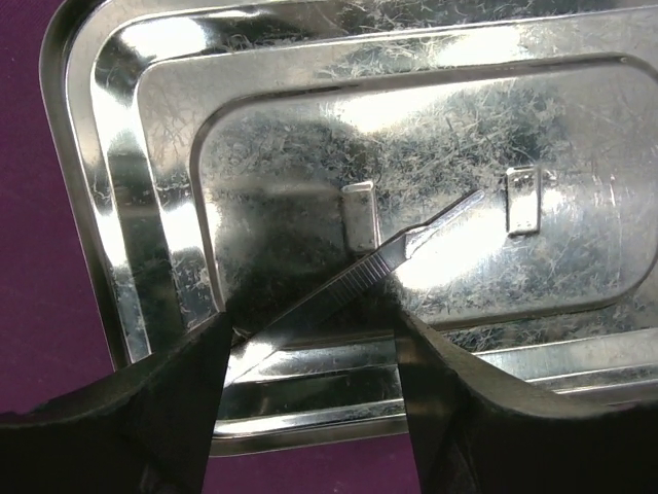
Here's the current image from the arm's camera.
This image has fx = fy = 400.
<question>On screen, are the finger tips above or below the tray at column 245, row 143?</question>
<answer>below</answer>
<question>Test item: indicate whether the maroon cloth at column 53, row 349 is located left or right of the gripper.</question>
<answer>left</answer>
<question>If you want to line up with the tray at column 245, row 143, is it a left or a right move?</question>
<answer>left</answer>
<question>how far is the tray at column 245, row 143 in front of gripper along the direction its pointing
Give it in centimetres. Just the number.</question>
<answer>3.6</answer>
